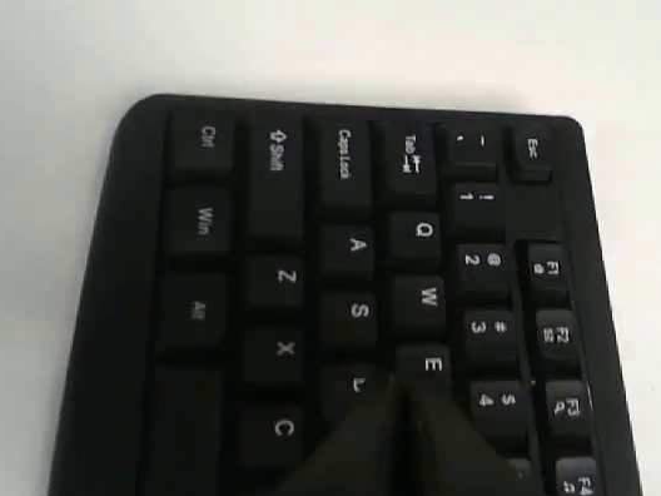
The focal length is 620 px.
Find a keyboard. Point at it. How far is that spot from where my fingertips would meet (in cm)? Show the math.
Where the fingertips would meet: pixel (403, 448), depth: about 12.0 cm
Keyboard: pixel (291, 251), depth: about 16.4 cm
Forward = object depth - fingertip depth = 16.4 - 12.0 = 4.4 cm
Right of the fingertips: about -2.9 cm
Down from the fingertips: about -4.0 cm
Distance = sqrt(forward^2 + right^2 + down^2) = sqrt(4.4^2 + (-2.9)^2 + (-4.0)^2) = 6.6 cm
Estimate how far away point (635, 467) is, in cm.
16.2
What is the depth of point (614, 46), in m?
0.229
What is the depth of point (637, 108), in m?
0.222
